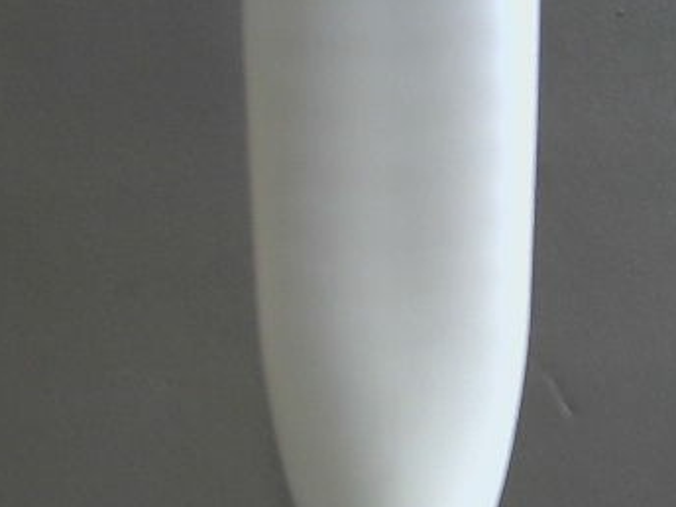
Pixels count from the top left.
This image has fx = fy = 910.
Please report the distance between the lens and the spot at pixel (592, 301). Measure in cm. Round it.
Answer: ~27 cm
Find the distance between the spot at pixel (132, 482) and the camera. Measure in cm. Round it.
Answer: ~29 cm
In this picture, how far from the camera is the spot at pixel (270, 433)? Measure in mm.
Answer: ~283 mm
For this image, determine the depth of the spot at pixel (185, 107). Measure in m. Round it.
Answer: ~0.27 m
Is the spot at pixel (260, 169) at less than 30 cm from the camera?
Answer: yes
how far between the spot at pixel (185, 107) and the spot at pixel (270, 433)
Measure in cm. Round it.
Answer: ~10 cm
